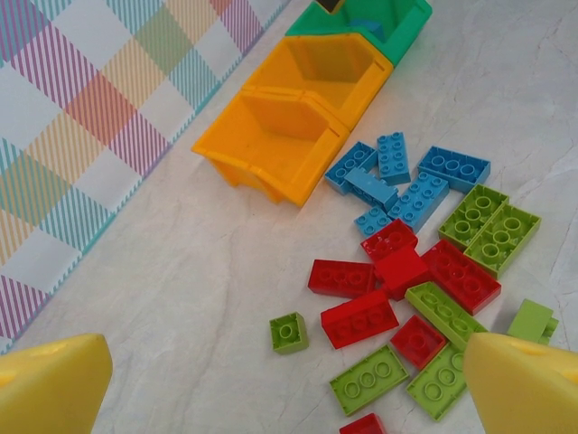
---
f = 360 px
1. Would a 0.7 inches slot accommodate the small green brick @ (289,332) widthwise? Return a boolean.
False
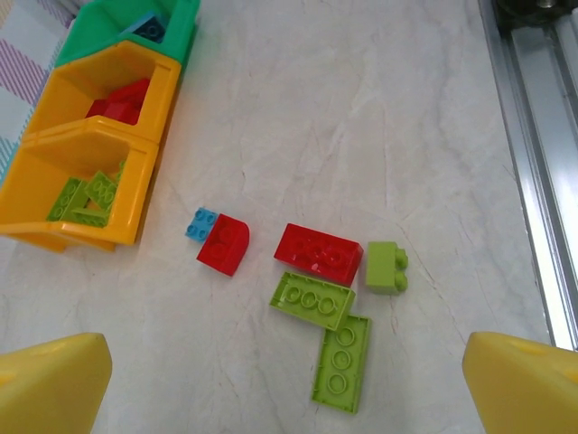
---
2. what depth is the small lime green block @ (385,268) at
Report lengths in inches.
9.5
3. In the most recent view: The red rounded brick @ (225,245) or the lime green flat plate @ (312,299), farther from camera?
red rounded brick
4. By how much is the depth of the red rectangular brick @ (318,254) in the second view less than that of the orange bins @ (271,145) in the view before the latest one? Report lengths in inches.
10.3
